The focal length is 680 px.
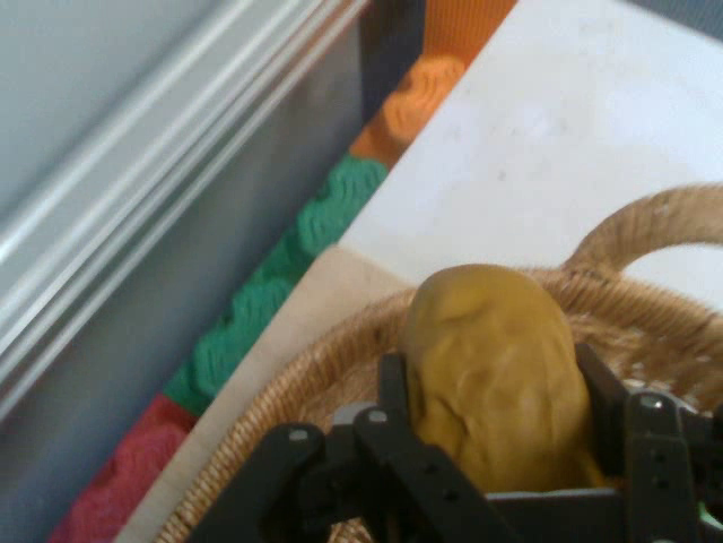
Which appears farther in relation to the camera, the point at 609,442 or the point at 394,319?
the point at 394,319

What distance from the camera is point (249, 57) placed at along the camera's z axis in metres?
0.513

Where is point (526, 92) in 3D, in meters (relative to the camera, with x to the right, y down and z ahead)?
(0.105, -0.114, 0.439)

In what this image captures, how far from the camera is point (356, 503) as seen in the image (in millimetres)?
133

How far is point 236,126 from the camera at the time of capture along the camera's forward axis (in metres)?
0.515

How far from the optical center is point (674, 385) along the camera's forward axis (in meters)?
0.291

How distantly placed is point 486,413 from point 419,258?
0.773ft

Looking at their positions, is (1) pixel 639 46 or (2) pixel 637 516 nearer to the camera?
(2) pixel 637 516

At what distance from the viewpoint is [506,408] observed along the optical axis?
151 millimetres

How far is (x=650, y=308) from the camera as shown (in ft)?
0.902

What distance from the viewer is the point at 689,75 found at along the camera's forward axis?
1.452ft

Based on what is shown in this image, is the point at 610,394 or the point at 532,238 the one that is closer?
the point at 610,394

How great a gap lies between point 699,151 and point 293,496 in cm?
37.8

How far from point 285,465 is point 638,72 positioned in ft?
1.340

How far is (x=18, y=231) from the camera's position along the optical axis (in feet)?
1.395

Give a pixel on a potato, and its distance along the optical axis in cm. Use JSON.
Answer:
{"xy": [497, 375], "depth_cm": 15.4}

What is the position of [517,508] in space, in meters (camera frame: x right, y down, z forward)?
(0.026, 0.039, 0.113)
